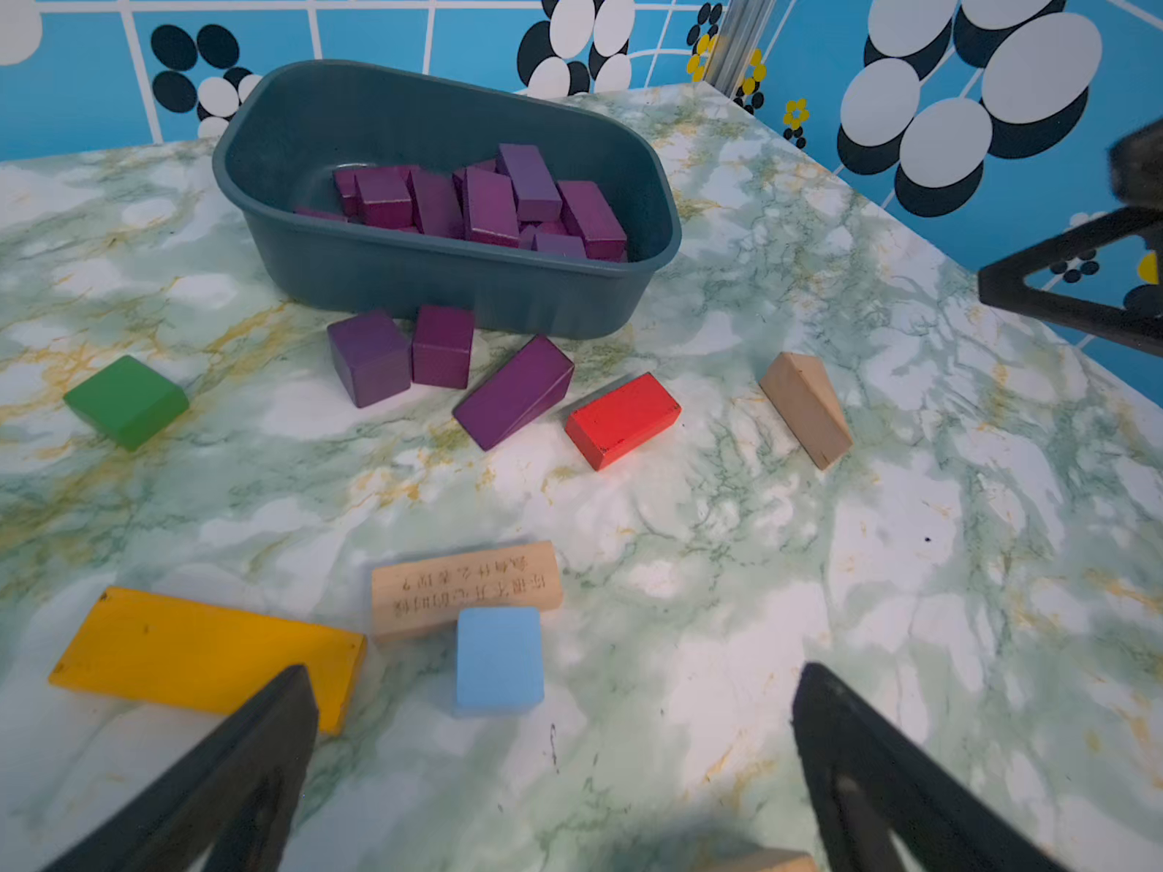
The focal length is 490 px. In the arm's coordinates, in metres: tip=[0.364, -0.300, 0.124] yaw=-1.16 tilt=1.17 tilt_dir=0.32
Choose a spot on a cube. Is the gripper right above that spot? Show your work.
Cube: pixel (500, 667)
Going straight down, the gripper lands at: (484, 762)
Offset right in the image ≈ 0.001 m
Offset up in the image ≈ 0.023 m
Image right, in the arm's axes = (cos(yaw), sin(yaw)) = (cos(-1.16), sin(-1.16)) = (0.399, -0.917)
Image up, in the arm's axes = (-sin(yaw), cos(yaw)) = (0.917, 0.399)
Move = offset right * image right + offset up * image up = 0.001 * (0.399, -0.917) + 0.023 * (0.917, 0.399) = (0.021, 0.008) m
Goal = tip + move = (0.364, -0.300) + (0.021, 0.008) = (0.385, -0.292) m
Distance to move = sqrt(0.021^2 + 0.008^2) = 0.022 m
Lined up (within 0.02 m)? 0.022 >= 0.02, so no
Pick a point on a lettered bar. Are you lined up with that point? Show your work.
Lettered bar: pixel (465, 588)
Going straight down, the gripper lands at: (484, 762)
Offset right in the image ≈ -0.013 m
Offset up in the image ≈ 0.054 m
Image right, in the arm's axes = (cos(yaw), sin(yaw)) = (cos(-1.16), sin(-1.16)) = (0.399, -0.917)
Image up, in the arm's axes = (-sin(yaw), cos(yaw)) = (0.917, 0.399)
Move = offset right * image right + offset up * image up = -0.013 * (0.399, -0.917) + 0.054 * (0.917, 0.399) = (0.044, 0.033) m
Goal = tip + move = (0.364, -0.300) + (0.044, 0.033) = (0.408, -0.267) m
Distance to move = sqrt(0.044^2 + 0.033^2) = 0.055 m
Lined up (within 0.02 m)? 0.055 >= 0.02, so no
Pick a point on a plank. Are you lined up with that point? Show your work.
Plank: pixel (184, 652)
Going straight down, the gripper lands at: (484, 762)
Offset right in the image ≈ -0.105 m
Offset up in the image ≈ 0.026 m
Image right, in the arm's axes = (cos(yaw), sin(yaw)) = (cos(-1.16), sin(-1.16)) = (0.399, -0.917)
Image up, in the arm's axes = (-sin(yaw), cos(yaw)) = (0.917, 0.399)
Move = offset right * image right + offset up * image up = -0.105 * (0.399, -0.917) + 0.026 * (0.917, 0.399) = (-0.018, 0.107) m
Goal = tip + move = (0.364, -0.300) + (-0.018, 0.107) = (0.346, -0.193) m
Distance to move = sqrt((-0.018)^2 + 0.107^2) = 0.109 m
Lined up (within 0.02 m)? 0.109 >= 0.02, so no
